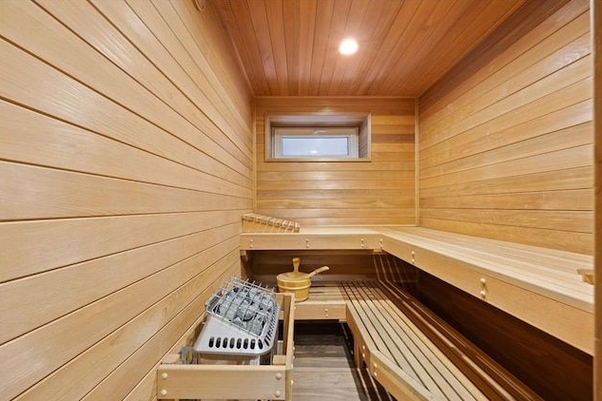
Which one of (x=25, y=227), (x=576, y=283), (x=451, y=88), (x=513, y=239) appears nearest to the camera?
(x=25, y=227)

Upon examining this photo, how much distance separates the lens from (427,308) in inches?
77.9

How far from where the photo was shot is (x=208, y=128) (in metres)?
1.19

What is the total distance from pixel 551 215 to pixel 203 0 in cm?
194

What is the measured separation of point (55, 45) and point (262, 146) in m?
1.95

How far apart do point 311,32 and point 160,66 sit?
1.09 metres

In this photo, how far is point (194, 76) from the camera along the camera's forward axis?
103 cm

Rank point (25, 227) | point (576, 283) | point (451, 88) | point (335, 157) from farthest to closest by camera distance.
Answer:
1. point (335, 157)
2. point (451, 88)
3. point (576, 283)
4. point (25, 227)

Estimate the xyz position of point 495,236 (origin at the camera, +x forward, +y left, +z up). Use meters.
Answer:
(1.47, -1.20, -0.22)

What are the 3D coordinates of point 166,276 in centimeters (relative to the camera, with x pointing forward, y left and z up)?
(83, 47, -27)

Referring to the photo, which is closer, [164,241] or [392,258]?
[164,241]

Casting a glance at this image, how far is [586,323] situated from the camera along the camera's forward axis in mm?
561

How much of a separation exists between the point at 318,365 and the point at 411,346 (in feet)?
2.55

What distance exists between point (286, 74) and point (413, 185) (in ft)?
5.32

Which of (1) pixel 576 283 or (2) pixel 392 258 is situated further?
(2) pixel 392 258

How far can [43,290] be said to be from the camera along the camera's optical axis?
1.38ft

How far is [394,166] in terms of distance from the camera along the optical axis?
2422mm

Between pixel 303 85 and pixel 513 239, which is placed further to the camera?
pixel 303 85

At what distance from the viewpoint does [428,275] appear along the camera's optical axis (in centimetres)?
221

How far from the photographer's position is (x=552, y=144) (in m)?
1.15

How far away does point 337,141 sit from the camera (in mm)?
2718

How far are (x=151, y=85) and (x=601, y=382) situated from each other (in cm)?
125

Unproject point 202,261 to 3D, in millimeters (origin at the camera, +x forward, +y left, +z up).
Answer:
(1120, 470, -292)
